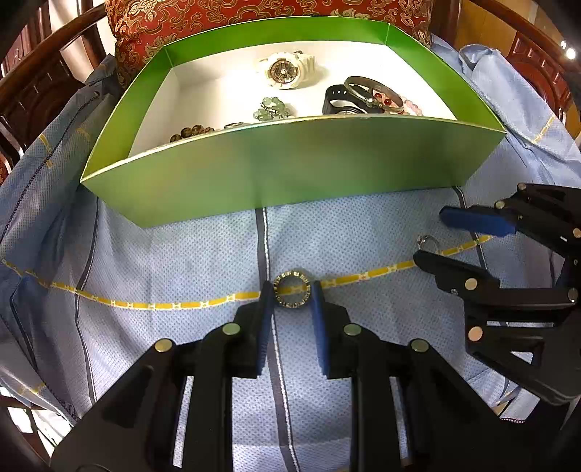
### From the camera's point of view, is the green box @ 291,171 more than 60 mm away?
Yes.

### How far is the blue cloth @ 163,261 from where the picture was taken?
The depth is 137 mm.

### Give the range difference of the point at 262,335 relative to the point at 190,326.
Close to -36 mm.

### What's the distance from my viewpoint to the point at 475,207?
It's about 112 mm away.

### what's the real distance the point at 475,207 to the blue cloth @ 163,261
About 218 mm.

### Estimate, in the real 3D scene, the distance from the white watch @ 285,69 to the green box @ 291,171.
Around 145 mm, point to point.

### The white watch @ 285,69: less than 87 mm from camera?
No.

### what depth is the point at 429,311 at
115 mm from the camera.

